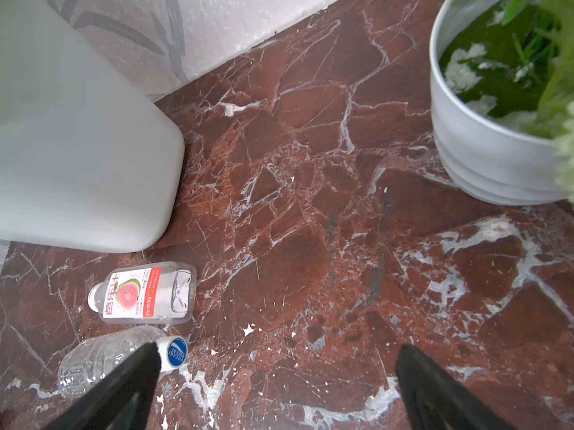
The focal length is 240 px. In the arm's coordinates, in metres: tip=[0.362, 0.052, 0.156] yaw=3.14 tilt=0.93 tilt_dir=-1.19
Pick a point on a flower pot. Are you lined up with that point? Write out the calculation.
Flower pot: at (500, 163)
Where the gripper would land if lowered straight down: (346, 333)
Error right in the picture: about 0.107 m
Error up in the picture: about 0.082 m
Picture right, in the arm's axes = (cos(yaw), sin(yaw)) = (cos(3.14), sin(3.14)) = (-1.000, 0.002)
Picture up, in the arm's axes = (-sin(yaw), cos(yaw)) = (-0.002, -1.000)
Move = error right * picture right + error up * picture up = 0.107 * (-1.000, 0.002) + 0.082 * (-0.002, -1.000) = (-0.107, -0.082) m
Goal = tip + move = (0.362, 0.052) + (-0.107, -0.082) = (0.255, -0.030) m
Distance to move = sqrt((-0.107)^2 + (-0.082)^2) = 0.135 m
Lined up (within 0.02 m)? 0.135 >= 0.02, so no
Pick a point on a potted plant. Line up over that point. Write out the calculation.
Potted plant: at (528, 61)
Where the gripper would land if lowered straight down: (346, 333)
Error right in the picture: about 0.131 m
Error up in the picture: about 0.131 m
Picture right, in the arm's axes = (cos(yaw), sin(yaw)) = (cos(3.14), sin(3.14)) = (-1.000, 0.002)
Picture up, in the arm's axes = (-sin(yaw), cos(yaw)) = (-0.002, -1.000)
Move = error right * picture right + error up * picture up = 0.131 * (-1.000, 0.002) + 0.131 * (-0.002, -1.000) = (-0.131, -0.131) m
Goal = tip + move = (0.362, 0.052) + (-0.131, -0.131) = (0.231, -0.079) m
Distance to move = sqrt((-0.131)^2 + (-0.131)^2) = 0.185 m
Lined up to begin with (within 0.02 m)? 0.185 >= 0.02, so no
